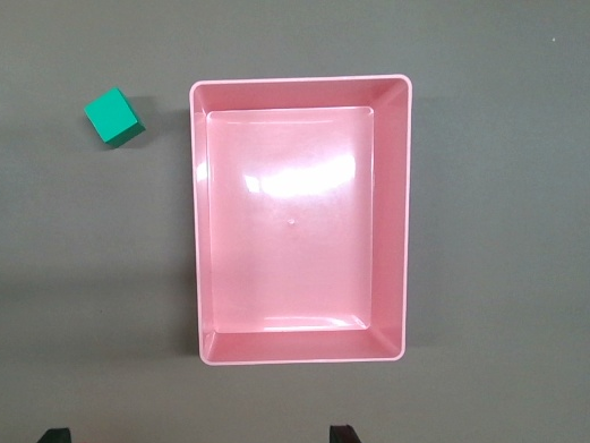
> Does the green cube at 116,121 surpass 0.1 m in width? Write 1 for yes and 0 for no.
0
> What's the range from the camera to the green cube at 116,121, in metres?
about 0.528 m
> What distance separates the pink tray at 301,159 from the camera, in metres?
about 0.575 m
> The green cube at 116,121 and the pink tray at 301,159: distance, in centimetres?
about 23.9 cm
